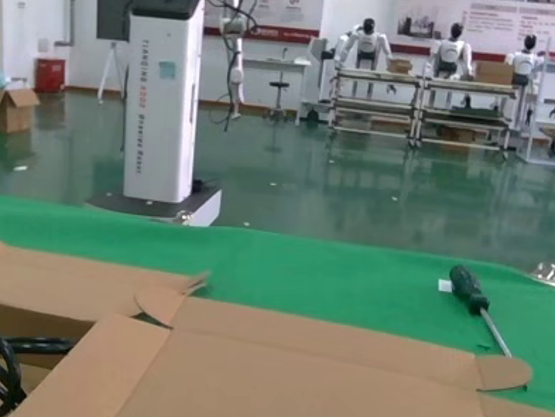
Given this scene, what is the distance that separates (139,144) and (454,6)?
4969 mm

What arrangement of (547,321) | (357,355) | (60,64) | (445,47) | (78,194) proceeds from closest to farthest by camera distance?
(357,355) < (547,321) < (78,194) < (445,47) < (60,64)

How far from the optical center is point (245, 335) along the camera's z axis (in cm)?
42.7

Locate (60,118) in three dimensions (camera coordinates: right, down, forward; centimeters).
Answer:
(-235.8, -98.0, 589.6)

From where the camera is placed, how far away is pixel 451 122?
20.172 feet

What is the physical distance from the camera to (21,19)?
6.318 metres

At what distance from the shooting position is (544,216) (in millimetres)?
4178

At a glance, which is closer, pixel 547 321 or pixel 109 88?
pixel 547 321

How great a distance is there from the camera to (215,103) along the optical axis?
6.100 meters

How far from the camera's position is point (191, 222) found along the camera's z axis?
8.196 feet

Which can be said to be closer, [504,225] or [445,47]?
[504,225]

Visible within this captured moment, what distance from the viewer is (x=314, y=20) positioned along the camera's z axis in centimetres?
644.8

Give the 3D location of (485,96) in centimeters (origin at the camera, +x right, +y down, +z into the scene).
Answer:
(226.9, -122.3, 616.6)

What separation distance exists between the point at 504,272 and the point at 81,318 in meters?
0.571

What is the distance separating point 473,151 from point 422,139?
561 mm

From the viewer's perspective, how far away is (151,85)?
2.479 meters

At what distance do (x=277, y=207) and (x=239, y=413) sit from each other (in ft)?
11.091

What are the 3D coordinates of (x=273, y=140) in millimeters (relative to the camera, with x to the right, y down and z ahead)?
(-49, -692, 5684)

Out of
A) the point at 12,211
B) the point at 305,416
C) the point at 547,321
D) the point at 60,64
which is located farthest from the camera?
the point at 60,64

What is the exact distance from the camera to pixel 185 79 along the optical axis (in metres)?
2.468

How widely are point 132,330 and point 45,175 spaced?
3.854 m

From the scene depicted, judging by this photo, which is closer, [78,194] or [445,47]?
[78,194]

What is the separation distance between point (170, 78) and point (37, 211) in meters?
1.762
